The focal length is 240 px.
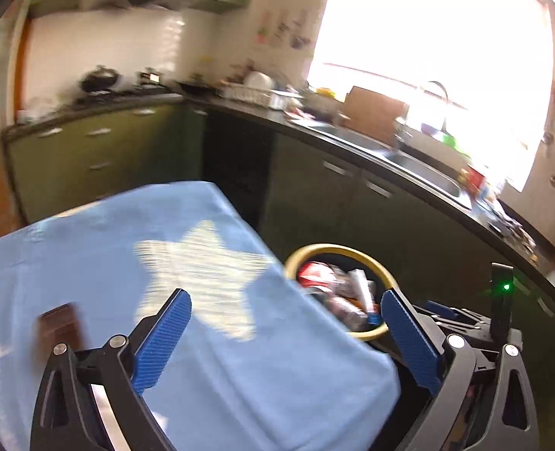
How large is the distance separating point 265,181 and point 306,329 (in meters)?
0.891

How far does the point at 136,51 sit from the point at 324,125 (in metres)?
1.602

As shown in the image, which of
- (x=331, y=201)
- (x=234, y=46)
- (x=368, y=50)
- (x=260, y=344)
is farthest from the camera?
(x=234, y=46)

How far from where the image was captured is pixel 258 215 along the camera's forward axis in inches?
47.66

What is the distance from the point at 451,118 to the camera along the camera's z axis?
0.888m

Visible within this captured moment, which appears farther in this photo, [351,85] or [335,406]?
[351,85]

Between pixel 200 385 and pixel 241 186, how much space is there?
1113 millimetres

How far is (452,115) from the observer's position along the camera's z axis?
0.878 meters

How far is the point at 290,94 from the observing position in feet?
4.121

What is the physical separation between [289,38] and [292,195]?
1.214 metres

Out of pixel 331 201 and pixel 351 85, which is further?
pixel 351 85

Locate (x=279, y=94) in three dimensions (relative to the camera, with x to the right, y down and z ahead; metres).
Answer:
(0.011, -0.751, 1.206)

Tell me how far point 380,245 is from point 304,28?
1.473 metres

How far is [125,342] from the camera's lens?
6.2 cm

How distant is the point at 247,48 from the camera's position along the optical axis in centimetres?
144.8

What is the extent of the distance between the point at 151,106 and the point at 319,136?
1121 mm

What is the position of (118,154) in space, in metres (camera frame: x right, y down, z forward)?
(-1.018, -0.454, 1.201)

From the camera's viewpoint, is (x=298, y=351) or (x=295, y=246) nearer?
(x=298, y=351)

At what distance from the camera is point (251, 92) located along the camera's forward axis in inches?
50.02

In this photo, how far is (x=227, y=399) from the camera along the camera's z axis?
18.5cm

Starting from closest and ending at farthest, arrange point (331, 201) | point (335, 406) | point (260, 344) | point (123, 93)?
1. point (335, 406)
2. point (260, 344)
3. point (331, 201)
4. point (123, 93)

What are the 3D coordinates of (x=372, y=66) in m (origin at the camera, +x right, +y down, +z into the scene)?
(0.550, -0.937, 1.072)

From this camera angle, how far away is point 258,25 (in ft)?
4.442
